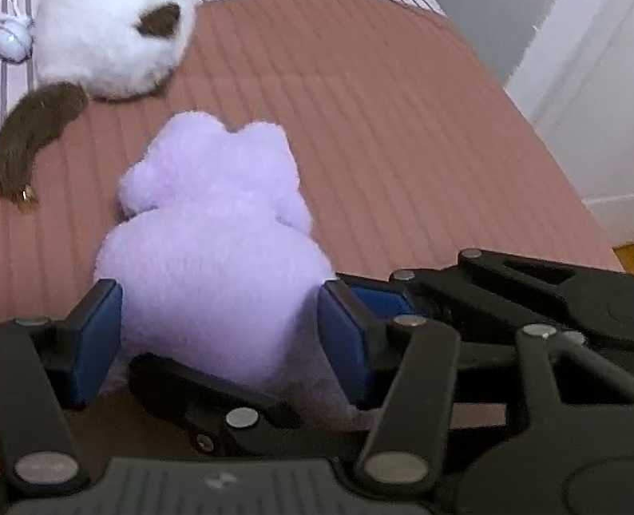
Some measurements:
The distance from the camera to pixel x=121, y=433 comes out to 17.3 cm.
In this photo, of pixel x=116, y=302 and pixel x=141, y=132, the more distant one is pixel x=141, y=132.
The estimated depth of pixel x=574, y=251 from the camera is 30.1 cm.
Looking at pixel x=492, y=25 and pixel x=471, y=73, the one further back is pixel x=492, y=25.
The distance from the camera to pixel x=79, y=273 is 19.8 cm.
Measured in 3D, the distance from pixel x=121, y=433 to pixel x=79, y=273 is 6.1 cm.
The distance from pixel x=116, y=302 to pixel x=574, y=251 is 24.7 cm.
